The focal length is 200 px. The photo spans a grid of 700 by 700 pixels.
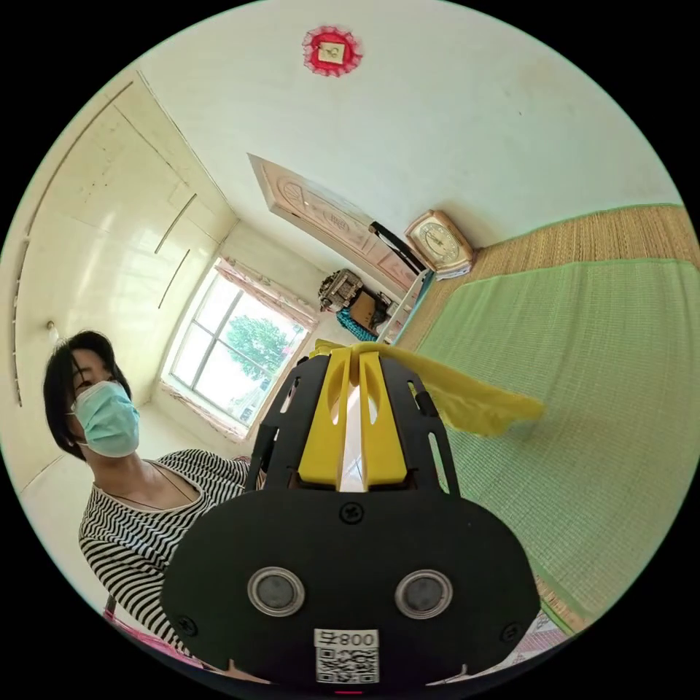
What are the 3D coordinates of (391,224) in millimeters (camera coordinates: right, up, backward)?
(286, 963, -1291)

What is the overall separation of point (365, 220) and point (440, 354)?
4.223 ft

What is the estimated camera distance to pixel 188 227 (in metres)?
2.068

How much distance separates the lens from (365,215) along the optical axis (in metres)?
1.396

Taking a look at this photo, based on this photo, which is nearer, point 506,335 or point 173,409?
point 506,335

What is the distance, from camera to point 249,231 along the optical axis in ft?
9.884

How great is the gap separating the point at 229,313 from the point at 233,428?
2325mm

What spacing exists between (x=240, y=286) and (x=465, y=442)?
3.842m

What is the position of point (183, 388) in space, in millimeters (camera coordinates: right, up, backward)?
(-3685, -691, -3498)

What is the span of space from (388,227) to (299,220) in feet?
4.508

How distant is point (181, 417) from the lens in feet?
11.104

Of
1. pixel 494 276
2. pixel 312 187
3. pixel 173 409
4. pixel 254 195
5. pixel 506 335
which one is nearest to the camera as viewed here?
pixel 506 335

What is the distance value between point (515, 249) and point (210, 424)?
4985 millimetres

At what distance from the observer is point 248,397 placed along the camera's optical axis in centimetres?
376.4

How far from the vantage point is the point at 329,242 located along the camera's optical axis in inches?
87.22

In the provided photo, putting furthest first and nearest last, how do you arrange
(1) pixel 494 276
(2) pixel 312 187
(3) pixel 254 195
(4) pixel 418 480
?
(3) pixel 254 195 > (2) pixel 312 187 > (1) pixel 494 276 > (4) pixel 418 480

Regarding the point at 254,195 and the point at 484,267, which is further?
the point at 254,195

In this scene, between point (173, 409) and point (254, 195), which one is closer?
point (254, 195)

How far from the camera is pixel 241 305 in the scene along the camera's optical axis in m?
3.415

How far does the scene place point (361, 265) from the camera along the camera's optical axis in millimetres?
2355

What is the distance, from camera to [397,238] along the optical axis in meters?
1.427

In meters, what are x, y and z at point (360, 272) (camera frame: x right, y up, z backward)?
(0.101, 1.087, -2.508)

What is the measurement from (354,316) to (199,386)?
359.6 cm
